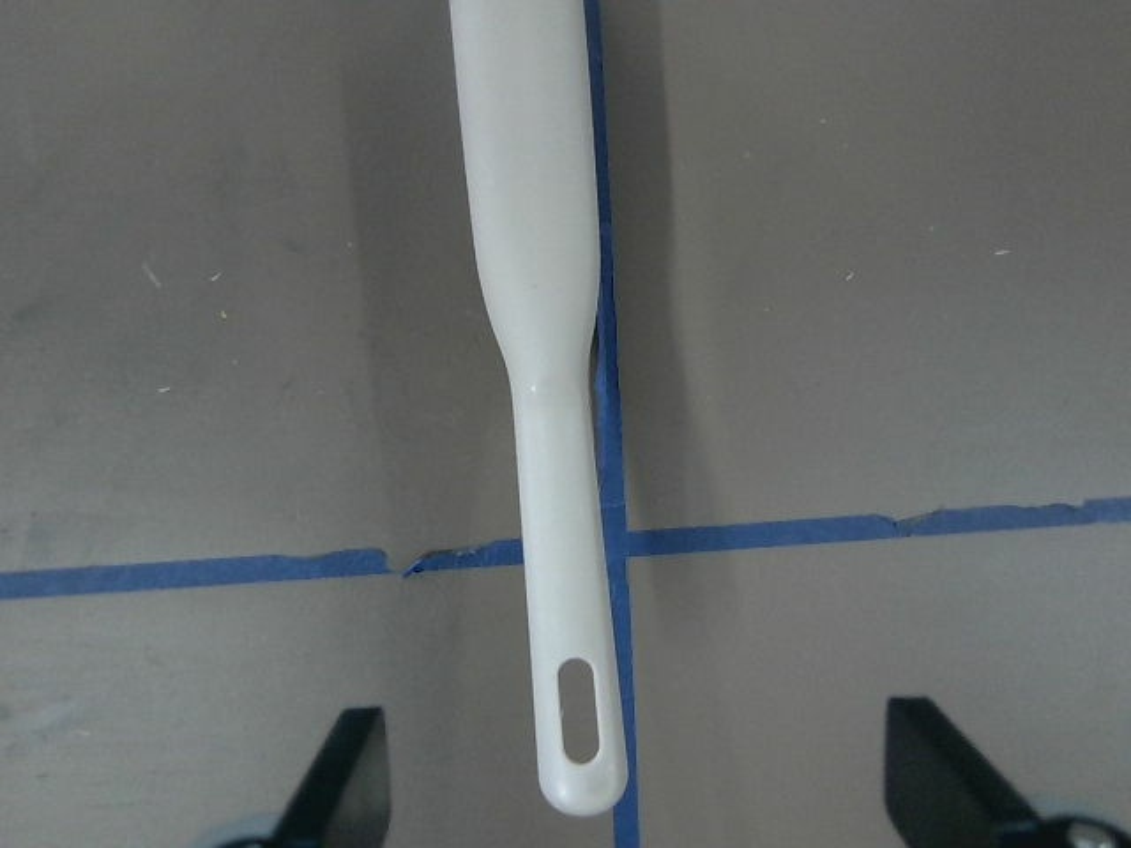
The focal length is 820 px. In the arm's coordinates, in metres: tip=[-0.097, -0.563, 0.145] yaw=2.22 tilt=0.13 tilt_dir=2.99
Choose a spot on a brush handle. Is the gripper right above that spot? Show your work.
Brush handle: pixel (520, 48)
Going straight down, the gripper lands at: (592, 631)
Error right in the image ≈ -0.015 m
Error up in the image ≈ 0.166 m
Image right, in the arm's axes = (cos(yaw), sin(yaw)) = (cos(2.22), sin(2.22)) = (-0.605, 0.797)
Image up, in the arm's axes = (-sin(yaw), cos(yaw)) = (-0.797, -0.605)
Move = error right * image right + error up * image up = -0.015 * (-0.605, 0.797) + 0.166 * (-0.797, -0.605) = (-0.123, -0.112) m
Target = tip + move = (-0.097, -0.563) + (-0.123, -0.112) = (-0.220, -0.675) m
Length of the move = sqrt((-0.123)^2 + (-0.112)^2) = 0.166 m
Lined up (within 0.02 m)? 0.166 >= 0.02, so no
